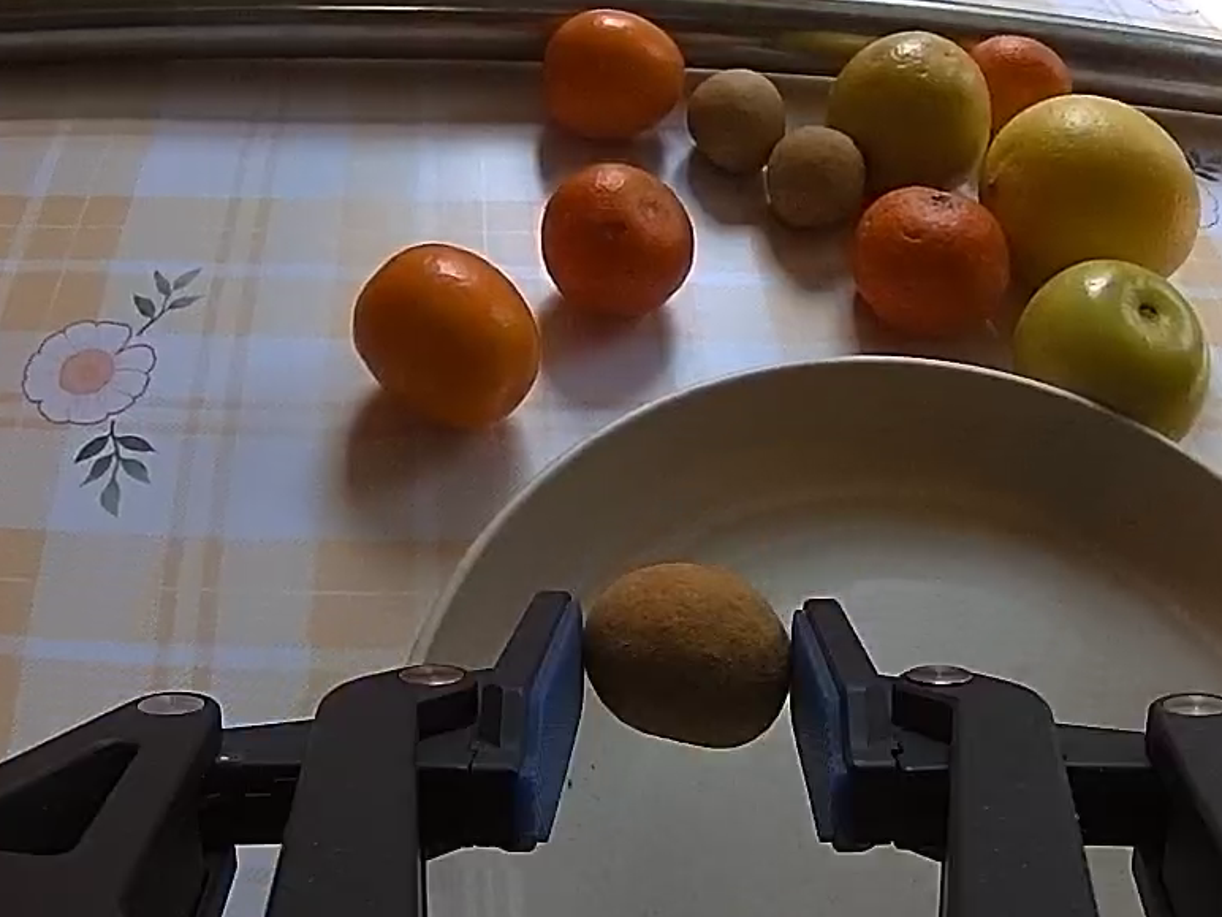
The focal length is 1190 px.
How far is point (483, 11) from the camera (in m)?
0.327
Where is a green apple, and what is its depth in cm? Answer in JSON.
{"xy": [1111, 342], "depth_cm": 24.8}
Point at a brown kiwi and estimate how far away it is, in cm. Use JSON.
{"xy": [684, 650], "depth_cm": 14.5}
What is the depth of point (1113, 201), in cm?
28.2
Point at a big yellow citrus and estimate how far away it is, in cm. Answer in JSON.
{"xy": [1091, 184], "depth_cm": 28.2}
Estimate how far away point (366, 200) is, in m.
0.295
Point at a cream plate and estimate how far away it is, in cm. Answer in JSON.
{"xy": [1020, 526], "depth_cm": 24.6}
